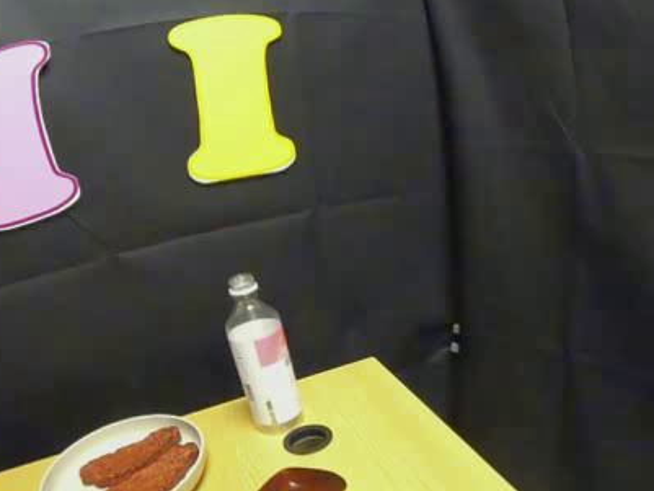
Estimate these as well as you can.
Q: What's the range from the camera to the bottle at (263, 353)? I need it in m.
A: About 0.529m.
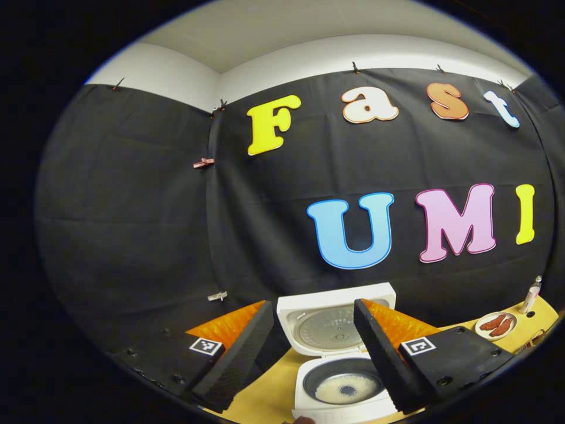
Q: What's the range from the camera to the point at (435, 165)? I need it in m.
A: About 0.496m.
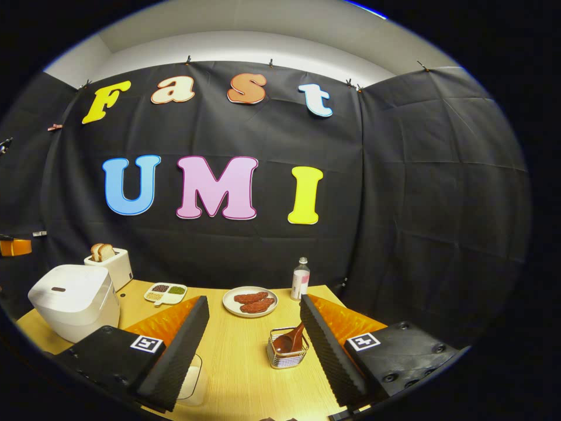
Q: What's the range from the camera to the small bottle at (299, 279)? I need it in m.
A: About 0.646m.
